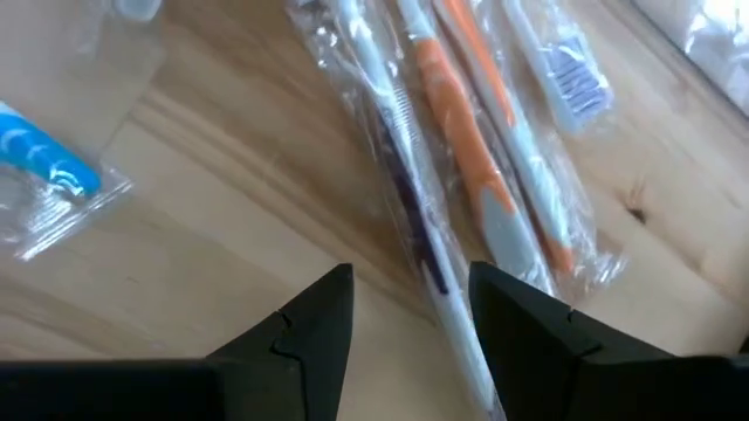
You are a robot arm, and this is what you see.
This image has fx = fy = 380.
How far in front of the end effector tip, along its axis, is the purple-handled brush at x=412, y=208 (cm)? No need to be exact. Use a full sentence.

Moving straight along its axis, the tool tip reaches the level of the purple-handled brush at x=412, y=208 after 2 cm.

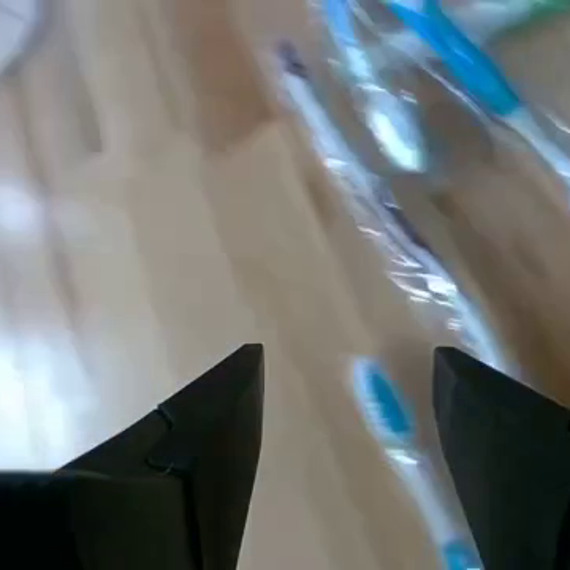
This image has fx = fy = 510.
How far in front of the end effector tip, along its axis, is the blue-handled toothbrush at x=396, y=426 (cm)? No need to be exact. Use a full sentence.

Moving straight along its axis, the tool tip reaches the level of the blue-handled toothbrush at x=396, y=426 after 6 cm.

